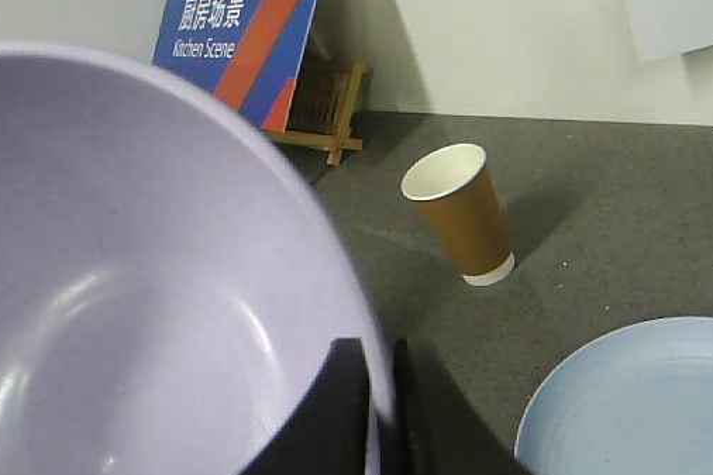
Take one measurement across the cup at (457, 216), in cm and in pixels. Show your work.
Actual size ≈ 14.6 cm
Edges: (437, 150), (478, 285)
Apparent size = √((478 − 437)² + (285 − 150)²) = 141 px
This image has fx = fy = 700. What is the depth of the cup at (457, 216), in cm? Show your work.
Distance from the camera = focal length × actual size / apparent size = 700 × 14.6 / 141 = 72.5 cm
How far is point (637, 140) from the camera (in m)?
0.82
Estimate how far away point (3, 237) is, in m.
0.16
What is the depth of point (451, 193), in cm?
65.4
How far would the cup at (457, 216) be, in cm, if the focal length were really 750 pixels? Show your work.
Distance from the camera = focal length × actual size / apparent size = 750 × 14.6 / 141 = 77.7 cm
